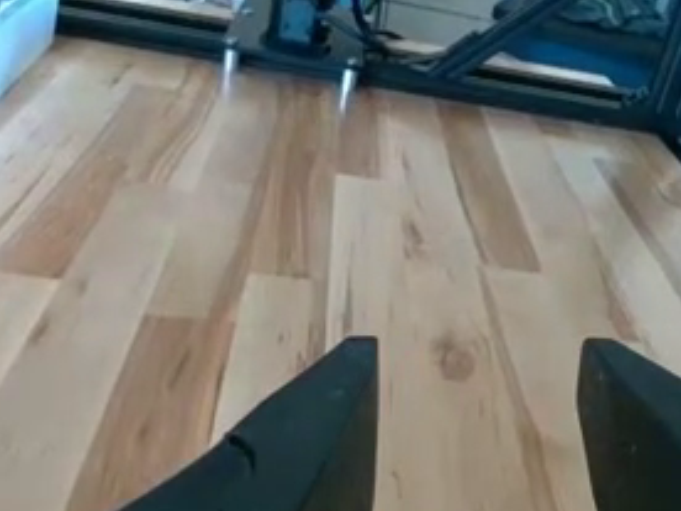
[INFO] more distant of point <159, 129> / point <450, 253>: point <159, 129>
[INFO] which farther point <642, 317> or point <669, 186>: point <669, 186>
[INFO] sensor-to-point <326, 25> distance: 28.9 inches
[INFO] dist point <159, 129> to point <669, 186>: 16.1 inches
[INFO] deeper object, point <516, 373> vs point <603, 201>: point <603, 201>
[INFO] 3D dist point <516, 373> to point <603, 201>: 10.0 inches
